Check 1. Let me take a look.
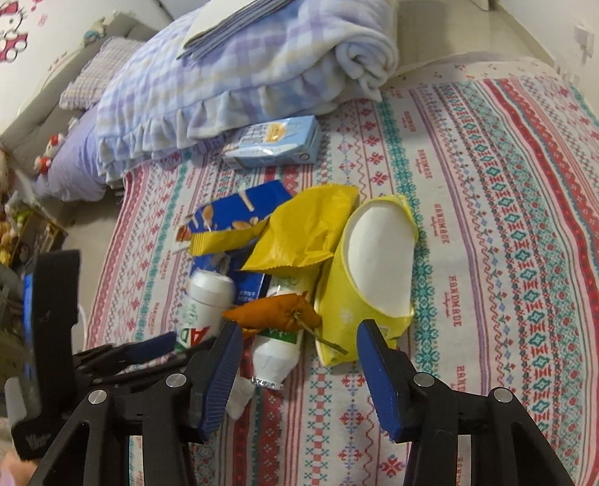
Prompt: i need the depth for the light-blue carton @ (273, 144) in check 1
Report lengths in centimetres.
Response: Approx. 29.3 cm

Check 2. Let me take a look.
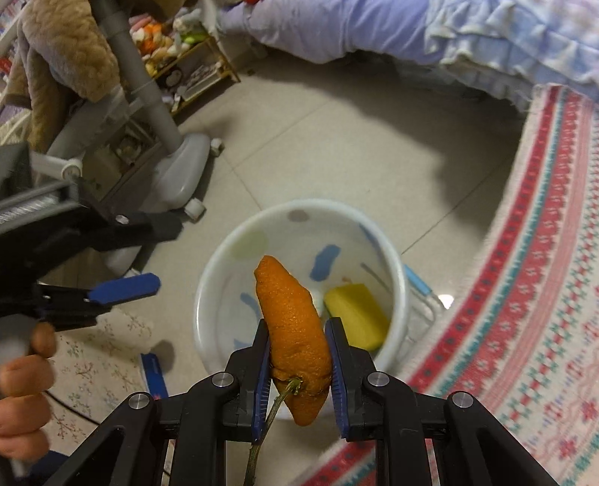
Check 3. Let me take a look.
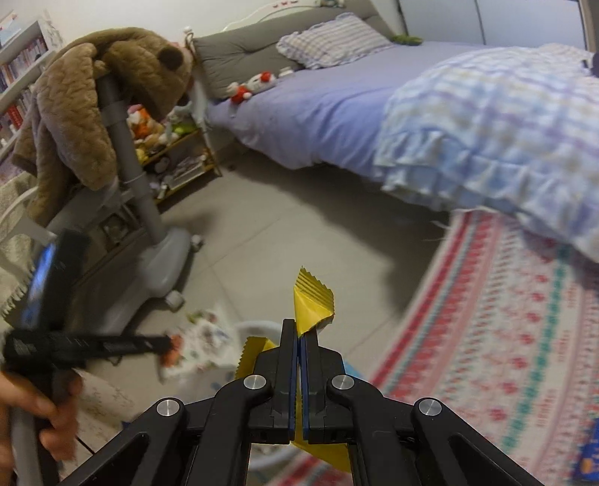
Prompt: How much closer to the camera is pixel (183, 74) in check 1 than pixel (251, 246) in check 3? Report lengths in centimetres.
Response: 67.5 cm

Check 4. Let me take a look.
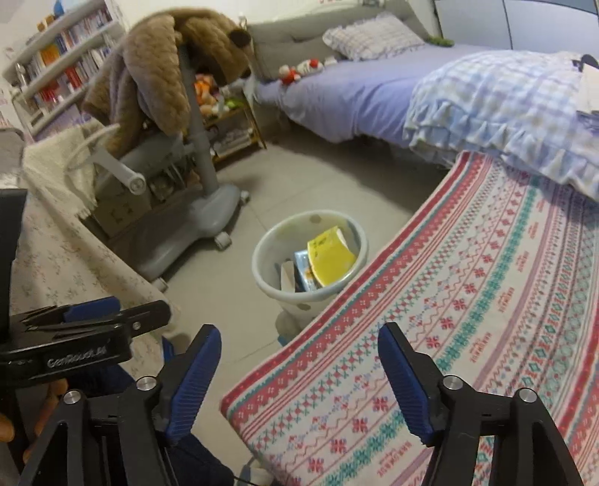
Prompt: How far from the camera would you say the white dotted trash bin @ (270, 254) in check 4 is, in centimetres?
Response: Approx. 52.8 cm

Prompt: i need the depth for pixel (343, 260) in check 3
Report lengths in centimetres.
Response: Approx. 81.1 cm

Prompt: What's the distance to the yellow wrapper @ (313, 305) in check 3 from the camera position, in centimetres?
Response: Approx. 10.0 cm

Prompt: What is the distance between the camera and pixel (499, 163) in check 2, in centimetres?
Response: Approx. 54.6 cm

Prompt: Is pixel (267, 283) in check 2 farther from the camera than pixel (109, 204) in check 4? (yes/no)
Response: No

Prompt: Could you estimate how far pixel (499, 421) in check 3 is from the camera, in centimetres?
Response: Approx. 16.1 cm

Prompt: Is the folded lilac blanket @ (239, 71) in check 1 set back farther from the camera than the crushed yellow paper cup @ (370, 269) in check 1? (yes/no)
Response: Yes

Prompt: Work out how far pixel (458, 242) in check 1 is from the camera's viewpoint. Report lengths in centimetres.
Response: Approx. 20.2 cm

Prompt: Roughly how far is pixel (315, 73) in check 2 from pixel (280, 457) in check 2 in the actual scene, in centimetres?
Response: Approx. 127.9 cm

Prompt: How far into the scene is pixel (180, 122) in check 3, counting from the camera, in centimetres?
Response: Approx. 126.8 cm

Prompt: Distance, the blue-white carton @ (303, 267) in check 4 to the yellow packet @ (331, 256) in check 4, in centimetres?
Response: Approx. 6.0 cm

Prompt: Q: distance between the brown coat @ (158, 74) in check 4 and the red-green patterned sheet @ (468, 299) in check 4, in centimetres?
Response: Approx. 91.7 cm

